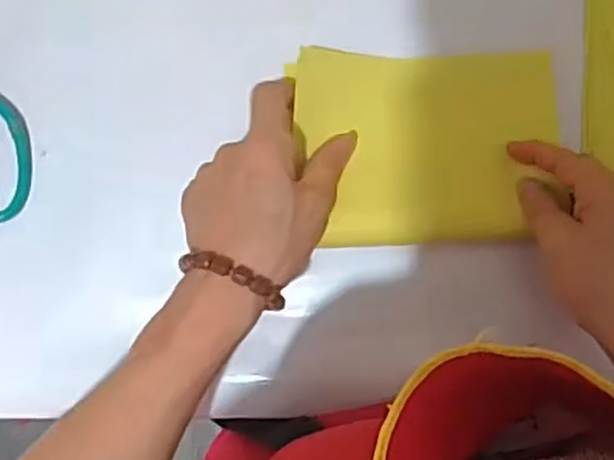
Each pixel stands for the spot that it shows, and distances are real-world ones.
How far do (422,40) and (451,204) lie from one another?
4.11 inches

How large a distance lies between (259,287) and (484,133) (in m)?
0.167

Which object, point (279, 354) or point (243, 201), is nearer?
point (243, 201)

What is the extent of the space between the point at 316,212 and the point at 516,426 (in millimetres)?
141

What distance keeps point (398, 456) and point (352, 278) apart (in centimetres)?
20.8

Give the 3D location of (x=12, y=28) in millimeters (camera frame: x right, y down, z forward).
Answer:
(-171, -120, 430)

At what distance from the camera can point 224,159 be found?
1.182ft

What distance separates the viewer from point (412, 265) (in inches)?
16.13

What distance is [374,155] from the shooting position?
401 mm

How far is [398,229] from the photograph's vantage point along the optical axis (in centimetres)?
40.7

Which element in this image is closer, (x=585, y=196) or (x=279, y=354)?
(x=585, y=196)

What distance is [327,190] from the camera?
1.169ft

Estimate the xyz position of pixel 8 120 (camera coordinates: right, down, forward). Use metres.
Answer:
(-0.171, -0.065, 0.426)

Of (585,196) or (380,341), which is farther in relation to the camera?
(380,341)

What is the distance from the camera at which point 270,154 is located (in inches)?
13.81

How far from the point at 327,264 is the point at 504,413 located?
0.144 meters

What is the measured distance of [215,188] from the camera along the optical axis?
0.357 m

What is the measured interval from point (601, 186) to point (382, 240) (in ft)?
0.428

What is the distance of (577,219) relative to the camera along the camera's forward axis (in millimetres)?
341

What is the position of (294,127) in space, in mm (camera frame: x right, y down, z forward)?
(-6, -57, 388)

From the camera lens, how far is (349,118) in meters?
0.398
